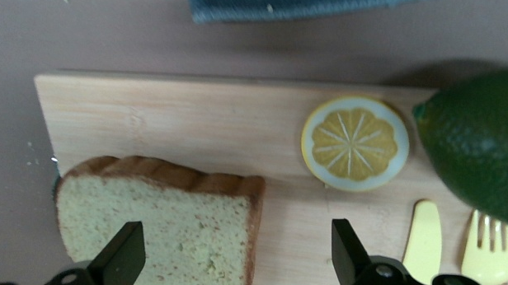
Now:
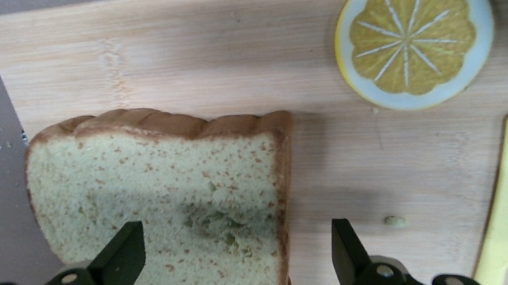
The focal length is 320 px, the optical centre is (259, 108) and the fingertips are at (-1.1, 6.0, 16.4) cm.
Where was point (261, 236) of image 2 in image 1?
[233, 264]
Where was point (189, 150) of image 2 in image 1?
[187, 198]
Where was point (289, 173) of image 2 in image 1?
[258, 222]
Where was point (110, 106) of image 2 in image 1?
[128, 152]
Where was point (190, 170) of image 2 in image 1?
[186, 212]
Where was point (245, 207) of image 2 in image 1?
[223, 242]
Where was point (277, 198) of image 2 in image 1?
[247, 240]
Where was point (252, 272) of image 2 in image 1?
out of view
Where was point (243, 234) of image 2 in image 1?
[220, 261]
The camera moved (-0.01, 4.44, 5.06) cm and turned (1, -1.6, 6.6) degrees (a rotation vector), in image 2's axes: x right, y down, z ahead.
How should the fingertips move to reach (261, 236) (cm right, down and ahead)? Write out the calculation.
Same point in image 1: (233, 264)
Lens distortion: small
With the camera's turn undone = (233, 264) rotated by (-1, 1.6, -6.6) degrees = (260, 272)
Parallax in y = 272 - 236 = 36 px
Pixels from centre = 272 - 108 = 164 px
Depth = (focal length * move down - pixels from centre * move ahead) / parallax = (320 * 4.44 - 164 * 5.06) / 36 = (1420.8 - 829.84) / 36 = 590.96 / 36 = 16.4 cm
Right of the camera = (x - centre x) * depth / focal length = (261 - 259) * 16.4 / 320 = 0.1 cm
Down from the camera = (y - centre y) * depth / focal length = (236 - 108) * 16.4 / 320 = 6.6 cm
Offset = (right, down, depth) - fingertips = (0.1, 6.6, 16.4) - (-1.1, 6.0, 16.4) = (1.2, 0.6, 0.0) cm
Between the fingers? yes
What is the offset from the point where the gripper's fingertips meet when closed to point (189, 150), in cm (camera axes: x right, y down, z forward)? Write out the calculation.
Same point in image 1: (187, 198)
Lens distortion: small
With the camera's turn undone = (187, 198) rotated by (-1, 1.6, -6.6) degrees = (207, 211)
Parallax in y = 211 - 150 = 61 px
Pixels from centre = 211 - 108 = 103 px
Depth = (focal length * move down - pixels from centre * move ahead) / parallax = (320 * 4.44 - 103 * 5.06) / 61 = (1420.8 - 521.18) / 61 = 899.62 / 61 = 14.7 cm
Right of the camera = (x - centre x) * depth / focal length = (189 - 259) * 14.7 / 320 = -3.2 cm
Down from the camera = (y - centre y) * depth / focal length = (150 - 108) * 14.7 / 320 = 1.9 cm
Offset = (right, down, depth) - fingertips = (-3.2, 1.9, 14.7) - (-1.1, 6.0, 16.4) = (-2.1, -4.1, -1.7) cm
Between the fingers? no
